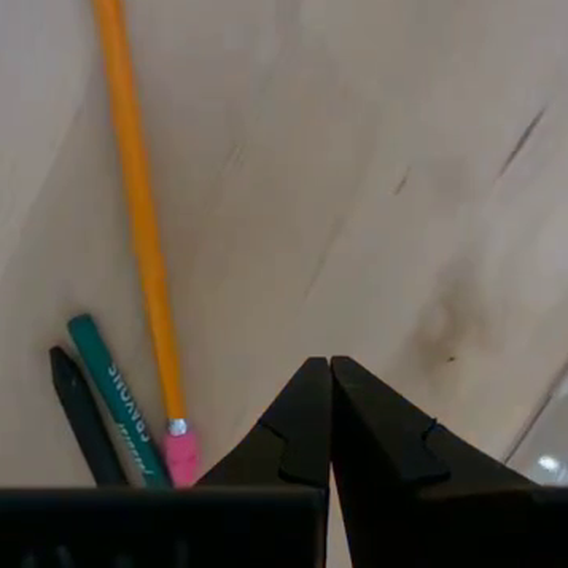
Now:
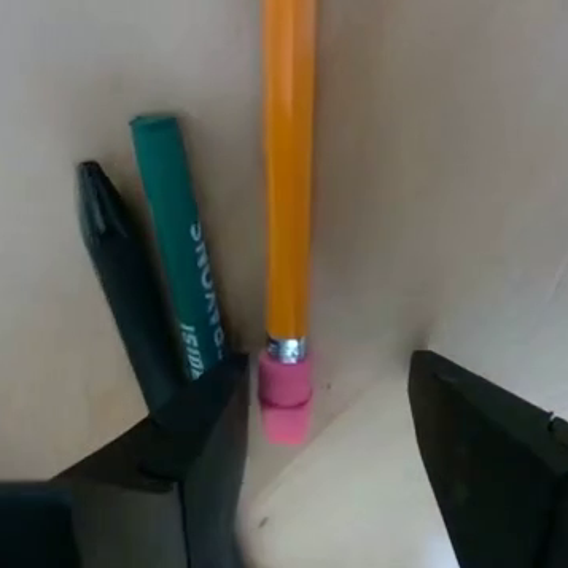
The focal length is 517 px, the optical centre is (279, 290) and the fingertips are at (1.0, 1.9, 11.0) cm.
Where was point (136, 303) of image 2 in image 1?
[86, 418]
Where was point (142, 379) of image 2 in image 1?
[93, 466]
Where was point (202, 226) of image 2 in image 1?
[116, 367]
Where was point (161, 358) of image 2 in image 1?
[105, 449]
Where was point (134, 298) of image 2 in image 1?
[84, 415]
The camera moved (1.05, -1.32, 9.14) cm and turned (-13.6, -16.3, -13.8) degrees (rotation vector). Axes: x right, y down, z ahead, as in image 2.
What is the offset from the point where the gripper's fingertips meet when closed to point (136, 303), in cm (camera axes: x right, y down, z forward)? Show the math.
Match in image 1: (86, 418)
Lens distortion: small
Without the rotation = (86, 418) rotated by (13.6, 16.3, 13.8) degrees = (234, 261)
Shift in x = 234 - 136 = 98 px
Pixels from centre = 234 - 279 = -45 px
Depth = (focal length * move right - pixels from centre * move ahead) / shift = (517 * 1.05 - (-45) * 9.14) / 98 = (542.85 - (-411.3)) / 98 = 954.15 / 98 = 9.7 cm
Right of the camera = (x - centre x) * depth / focal length = (136 - 279) * 9.7 / 517 = -2.7 cm
Down from the camera = (y - centre y) * depth / focal length = (303 - 290) * 9.7 / 517 = 0.2 cm
From the fingertips = (right, down, depth) - fingertips = (-2.7, 0.2, 9.7) - (1.0, 1.9, 11.0) = (-3.7, -1.7, -1.3) cm
Between the fingers? no
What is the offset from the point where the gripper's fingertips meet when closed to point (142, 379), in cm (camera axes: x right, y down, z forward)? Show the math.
Match in image 1: (93, 466)
Lens distortion: small
Without the rotation = (93, 466) rotated by (13.6, 16.3, 13.8) degrees = (233, 304)
Shift in x = 233 - 142 = 91 px
Pixels from centre = 233 - 279 = -46 px
Depth = (focal length * move right - pixels from centre * move ahead) / shift = (517 * 1.05 - (-46) * 9.14) / 91 = (542.85 - (-420.44)) / 91 = 963.29 / 91 = 10.6 cm
Right of the camera = (x - centre x) * depth / focal length = (142 - 279) * 10.6 / 517 = -2.8 cm
Down from the camera = (y - centre y) * depth / focal length = (379 - 290) * 10.6 / 517 = 1.8 cm
From the fingertips = (right, down, depth) - fingertips = (-2.8, 1.8, 10.6) - (1.0, 1.9, 11.0) = (-3.8, -0.1, -0.4) cm
Between the fingers? maybe
